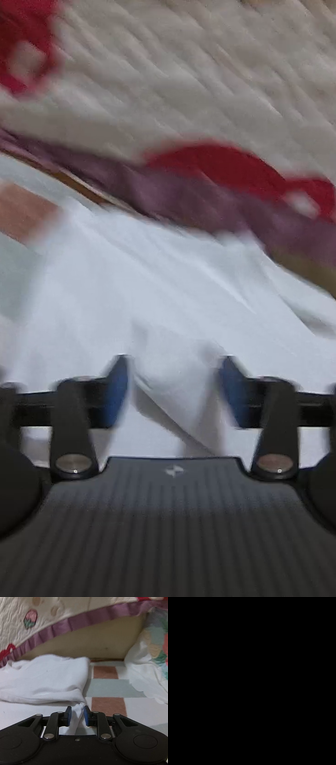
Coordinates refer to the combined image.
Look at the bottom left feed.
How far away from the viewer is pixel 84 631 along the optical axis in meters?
0.277

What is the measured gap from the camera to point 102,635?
28.0cm

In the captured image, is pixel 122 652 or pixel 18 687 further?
pixel 122 652

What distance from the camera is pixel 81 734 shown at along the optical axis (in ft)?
0.448

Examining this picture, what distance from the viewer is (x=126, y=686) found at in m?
0.221

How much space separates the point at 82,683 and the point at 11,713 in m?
0.186

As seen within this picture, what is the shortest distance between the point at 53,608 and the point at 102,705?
1.019 feet

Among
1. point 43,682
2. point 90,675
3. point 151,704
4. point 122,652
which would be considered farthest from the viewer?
point 122,652

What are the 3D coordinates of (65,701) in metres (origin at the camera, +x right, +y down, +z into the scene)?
(-0.038, 0.042, 0.190)

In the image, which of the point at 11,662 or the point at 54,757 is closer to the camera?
the point at 54,757

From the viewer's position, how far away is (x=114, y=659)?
12.88 inches

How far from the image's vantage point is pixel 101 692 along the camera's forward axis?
21.3 cm

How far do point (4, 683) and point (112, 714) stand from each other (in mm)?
354

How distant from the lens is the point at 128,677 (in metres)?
0.245

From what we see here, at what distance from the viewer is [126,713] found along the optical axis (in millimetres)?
165

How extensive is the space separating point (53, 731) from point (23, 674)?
29.9 cm

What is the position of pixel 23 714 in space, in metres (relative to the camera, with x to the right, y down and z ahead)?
(-0.130, 0.071, 0.170)

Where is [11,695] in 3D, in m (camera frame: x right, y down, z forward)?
(-0.194, 0.037, 0.203)

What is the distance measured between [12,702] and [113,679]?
27.5 cm

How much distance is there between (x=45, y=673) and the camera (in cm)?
25.6

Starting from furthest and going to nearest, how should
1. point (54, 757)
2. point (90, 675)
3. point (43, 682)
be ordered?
point (90, 675), point (43, 682), point (54, 757)

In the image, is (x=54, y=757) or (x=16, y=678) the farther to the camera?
(x=16, y=678)

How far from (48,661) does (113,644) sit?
0.222 meters
